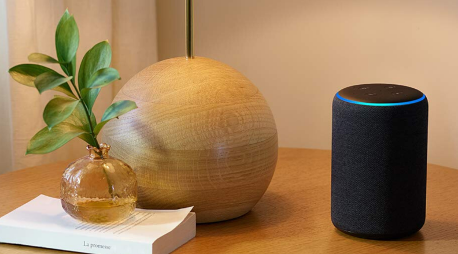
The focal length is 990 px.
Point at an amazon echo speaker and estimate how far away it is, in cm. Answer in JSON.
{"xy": [379, 161], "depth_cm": 101.9}
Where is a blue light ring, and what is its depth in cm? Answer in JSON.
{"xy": [380, 104], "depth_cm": 101.2}
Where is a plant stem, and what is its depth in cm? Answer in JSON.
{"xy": [92, 133], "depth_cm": 105.4}
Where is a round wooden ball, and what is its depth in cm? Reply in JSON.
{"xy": [196, 138], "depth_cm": 105.4}
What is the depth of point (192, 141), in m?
1.05
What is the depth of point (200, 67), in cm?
110.7
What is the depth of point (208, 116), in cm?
105.9
